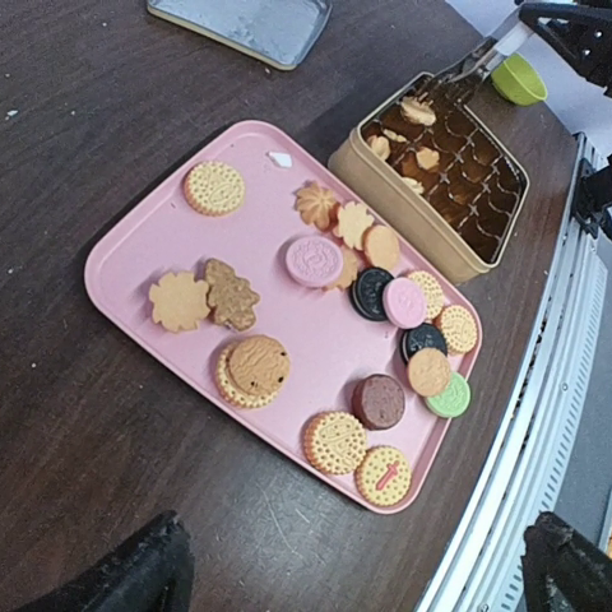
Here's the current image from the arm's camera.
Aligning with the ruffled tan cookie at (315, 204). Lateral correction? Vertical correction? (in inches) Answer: left 1.5 inches / up 1.1 inches
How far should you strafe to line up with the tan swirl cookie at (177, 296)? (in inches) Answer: left 4.8 inches
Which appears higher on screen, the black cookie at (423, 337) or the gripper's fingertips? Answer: the black cookie at (423, 337)
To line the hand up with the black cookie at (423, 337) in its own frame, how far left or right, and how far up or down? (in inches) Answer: right 2.2 inches / down 3.1 inches
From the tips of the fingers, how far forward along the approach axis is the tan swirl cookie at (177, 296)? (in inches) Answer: 7.6 inches
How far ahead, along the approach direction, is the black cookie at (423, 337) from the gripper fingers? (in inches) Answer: 10.6 inches
